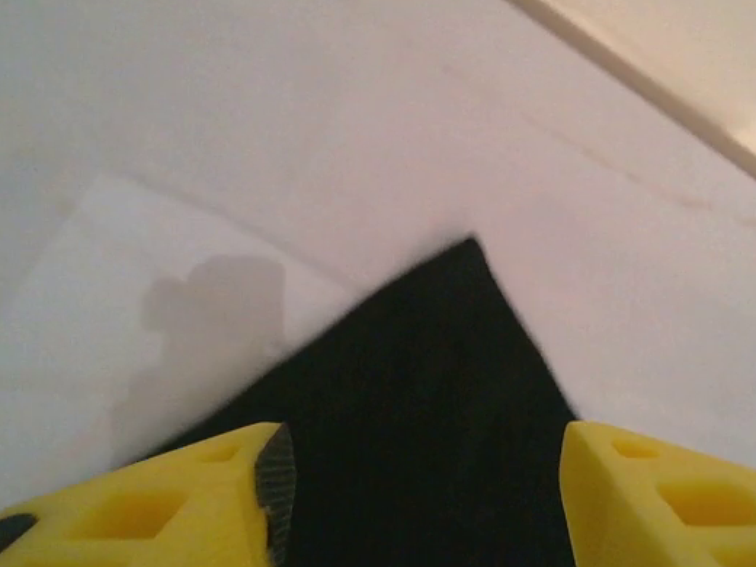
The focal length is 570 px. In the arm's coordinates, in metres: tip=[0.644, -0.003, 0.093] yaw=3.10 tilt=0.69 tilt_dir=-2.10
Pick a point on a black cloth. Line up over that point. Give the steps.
Black cloth: pixel (431, 385)
Spot straight below the gripper: (345, 406)
Offset right in the picture ~ 0.024 m
Offset up in the picture ~ 0.005 m
Picture right, in the arm's axes = (cos(yaw), sin(yaw)) = (cos(3.10), sin(3.10)) = (-0.999, 0.042)
Picture up, in the arm's axes = (-sin(yaw), cos(yaw)) = (-0.042, -0.999)
Move = offset right * picture right + offset up * picture up = 0.024 * (-0.999, 0.042) + 0.005 * (-0.042, -0.999) = (-0.024, -0.004) m
Goal = tip + move = (0.644, -0.003) + (-0.024, -0.004) = (0.620, -0.007) m
Distance to move = sqrt((-0.024)**2 + (-0.004)**2) = 0.024 m
Already lined up (within 0.02 m)? 0.024 >= 0.02, so no
